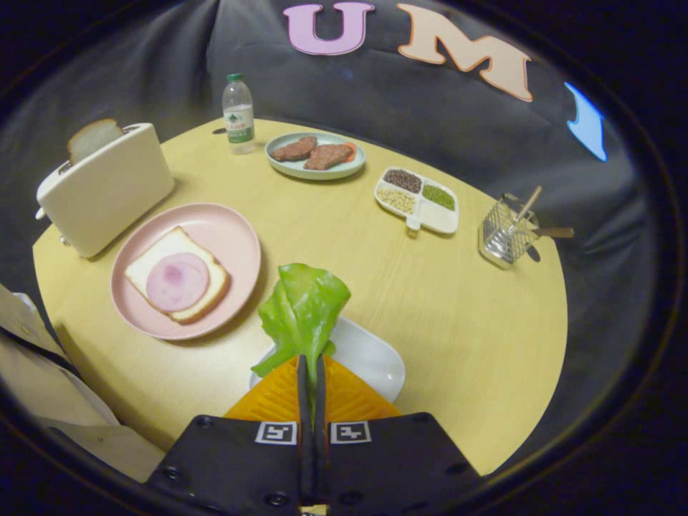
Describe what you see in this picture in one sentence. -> A gripper holds a green lettuce leaf over a light wooden table set with a slice of bread topped with pink round slices on a pink plate, a toaster, a water bottle, a plate of browned meat, a divided dish and a small wire basket.
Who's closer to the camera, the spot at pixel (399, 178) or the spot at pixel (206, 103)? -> the spot at pixel (399, 178)
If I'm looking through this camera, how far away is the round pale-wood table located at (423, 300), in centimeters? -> ~29.2cm
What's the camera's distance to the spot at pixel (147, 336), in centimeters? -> ~19.6cm
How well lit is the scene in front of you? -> The tabletop is brightly and fairly evenly lit, while the backdrop and the edges of the view are dark.
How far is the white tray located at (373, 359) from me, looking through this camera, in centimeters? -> ~20.9cm
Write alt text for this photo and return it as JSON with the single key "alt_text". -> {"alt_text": "Fisheye view of a gripper holding a lettuce leaf above a round table with sandwich ingredients, a toaster and a bottle, against a dark cloth backdrop with colorful letters."}
